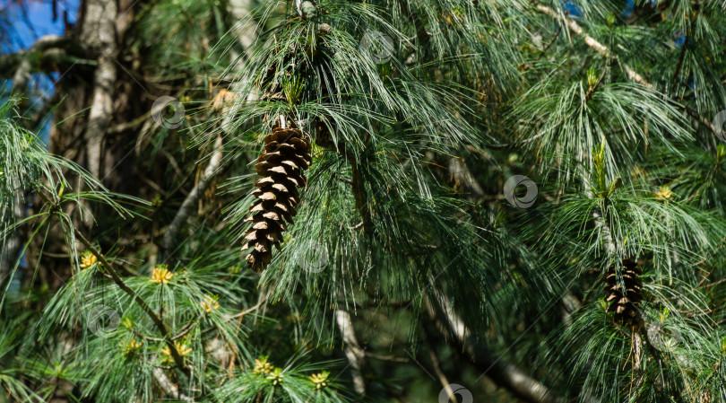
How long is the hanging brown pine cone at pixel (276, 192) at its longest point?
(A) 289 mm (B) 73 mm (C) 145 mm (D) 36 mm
C
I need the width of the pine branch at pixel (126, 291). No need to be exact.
10 mm.
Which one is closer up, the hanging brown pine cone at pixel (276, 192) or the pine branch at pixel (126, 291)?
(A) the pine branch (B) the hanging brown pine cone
B
